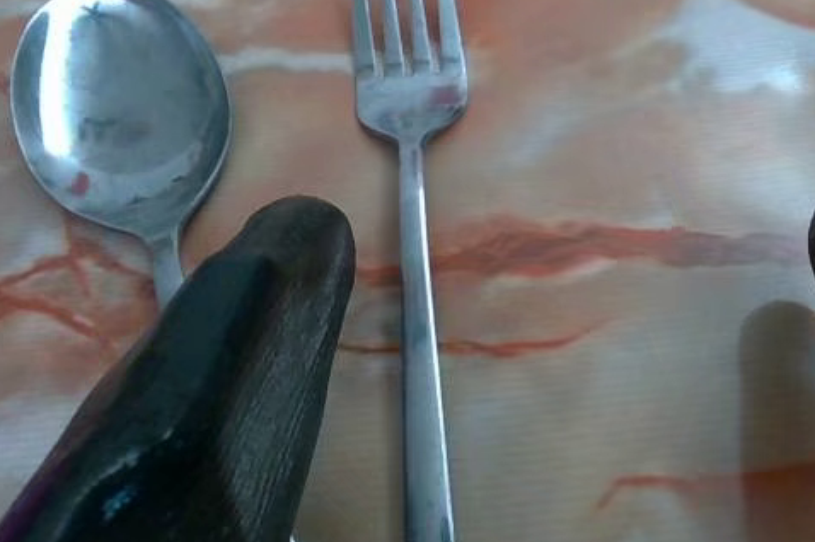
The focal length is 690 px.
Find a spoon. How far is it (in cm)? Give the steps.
Location: (121, 115)
Endpoints: (59, 200), (210, 50)
Apparent span = sqrt((210 - 59)^2 + (200 - 50)^2) = 213 px
True span ≈ 4.3 cm
Distance from the camera = focal length * true span / apparent span = 690 * 4.3 / 213 = 13.9 cm
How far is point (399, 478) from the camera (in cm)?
9.9
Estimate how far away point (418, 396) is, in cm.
10.5
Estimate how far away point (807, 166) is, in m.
0.126
